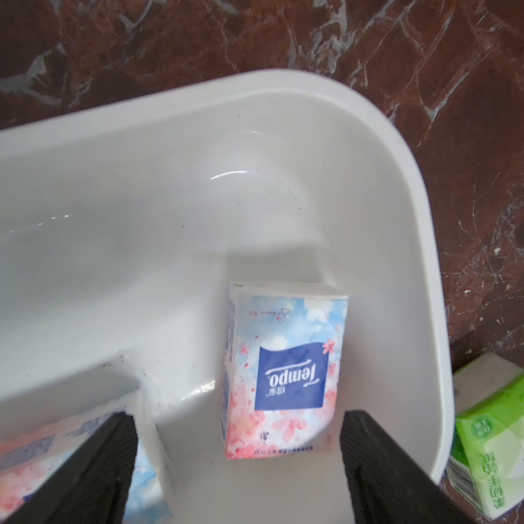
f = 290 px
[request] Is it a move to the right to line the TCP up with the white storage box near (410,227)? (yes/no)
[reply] Yes.
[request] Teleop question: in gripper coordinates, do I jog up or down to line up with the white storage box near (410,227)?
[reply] Up.
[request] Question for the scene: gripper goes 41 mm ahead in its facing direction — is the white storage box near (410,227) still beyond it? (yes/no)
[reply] No.
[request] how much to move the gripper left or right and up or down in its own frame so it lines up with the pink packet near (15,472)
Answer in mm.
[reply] 87 mm left, then 33 mm down.
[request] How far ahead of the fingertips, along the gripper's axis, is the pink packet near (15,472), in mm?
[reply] 5 mm.
